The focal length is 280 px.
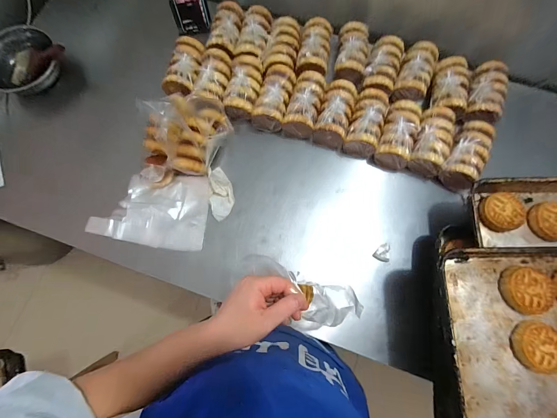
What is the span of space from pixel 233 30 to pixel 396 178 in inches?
22.11

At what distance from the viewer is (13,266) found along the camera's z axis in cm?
138.9

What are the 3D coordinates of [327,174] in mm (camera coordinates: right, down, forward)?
(121, -85, 681)

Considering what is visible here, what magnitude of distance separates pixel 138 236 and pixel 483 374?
713 mm

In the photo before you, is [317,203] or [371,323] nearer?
[371,323]

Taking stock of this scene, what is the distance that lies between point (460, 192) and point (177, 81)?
2.412ft

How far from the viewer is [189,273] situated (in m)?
0.611

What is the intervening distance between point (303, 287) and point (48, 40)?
3.068 feet

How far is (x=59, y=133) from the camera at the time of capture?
80.3 cm

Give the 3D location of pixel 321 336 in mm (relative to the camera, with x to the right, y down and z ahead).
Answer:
(91, 271, 585)

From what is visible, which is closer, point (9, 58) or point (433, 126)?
point (433, 126)

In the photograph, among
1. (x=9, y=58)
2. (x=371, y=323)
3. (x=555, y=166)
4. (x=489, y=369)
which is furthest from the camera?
(x=555, y=166)

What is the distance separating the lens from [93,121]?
0.867 m

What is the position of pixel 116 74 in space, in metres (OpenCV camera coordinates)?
(-0.518, -0.430, 0.881)

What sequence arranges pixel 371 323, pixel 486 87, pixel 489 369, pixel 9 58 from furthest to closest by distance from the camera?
pixel 9 58, pixel 486 87, pixel 371 323, pixel 489 369

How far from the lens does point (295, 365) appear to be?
0.354 m

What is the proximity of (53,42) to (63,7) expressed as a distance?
132 mm

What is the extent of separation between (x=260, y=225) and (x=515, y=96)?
0.828 meters

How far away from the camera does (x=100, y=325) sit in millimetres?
1571

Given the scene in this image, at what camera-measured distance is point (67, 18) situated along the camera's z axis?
766 mm

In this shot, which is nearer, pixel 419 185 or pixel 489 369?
pixel 489 369

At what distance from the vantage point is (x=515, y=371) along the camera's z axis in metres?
0.452

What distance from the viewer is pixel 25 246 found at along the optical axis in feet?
4.496
